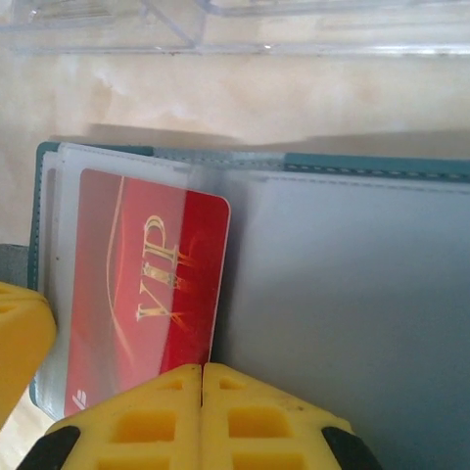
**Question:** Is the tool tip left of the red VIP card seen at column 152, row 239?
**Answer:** No

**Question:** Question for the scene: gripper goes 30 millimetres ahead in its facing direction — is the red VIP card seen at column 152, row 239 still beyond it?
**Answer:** No

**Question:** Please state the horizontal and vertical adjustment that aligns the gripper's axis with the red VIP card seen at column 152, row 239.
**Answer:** Left: 12 millimetres / up: 31 millimetres

